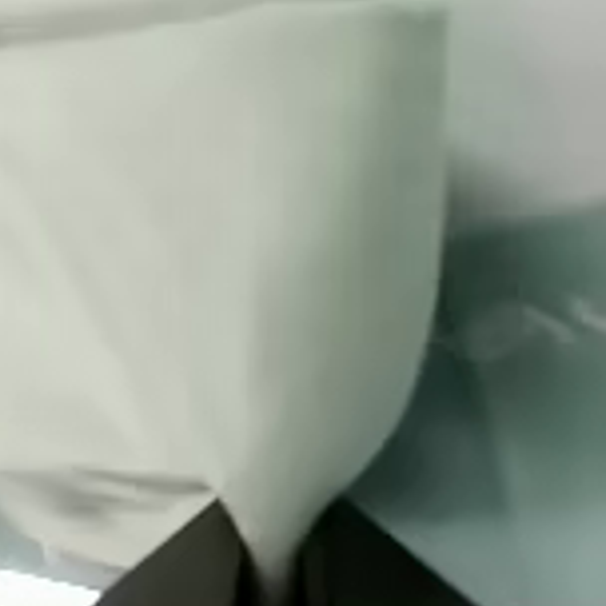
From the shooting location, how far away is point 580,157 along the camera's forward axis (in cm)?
14.0

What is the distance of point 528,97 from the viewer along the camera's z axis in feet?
0.467

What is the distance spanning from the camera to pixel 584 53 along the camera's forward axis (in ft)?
0.438

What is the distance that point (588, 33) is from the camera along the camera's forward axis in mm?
132

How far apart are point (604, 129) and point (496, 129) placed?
0.064ft

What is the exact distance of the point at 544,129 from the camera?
143mm

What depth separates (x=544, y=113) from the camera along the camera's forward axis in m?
0.141

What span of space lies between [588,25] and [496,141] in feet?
0.082

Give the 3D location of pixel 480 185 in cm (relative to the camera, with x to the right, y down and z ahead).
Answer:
(3.0, -2.0, 15.7)

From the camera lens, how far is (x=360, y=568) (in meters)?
0.145

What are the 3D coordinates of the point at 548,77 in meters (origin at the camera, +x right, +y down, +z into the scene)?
(0.036, -0.033, 0.139)

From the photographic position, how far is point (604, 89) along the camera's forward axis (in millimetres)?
133

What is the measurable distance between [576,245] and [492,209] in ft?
0.052

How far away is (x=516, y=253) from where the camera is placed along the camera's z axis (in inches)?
6.18

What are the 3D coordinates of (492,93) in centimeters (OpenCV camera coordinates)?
(3.0, -3.3, 14.7)
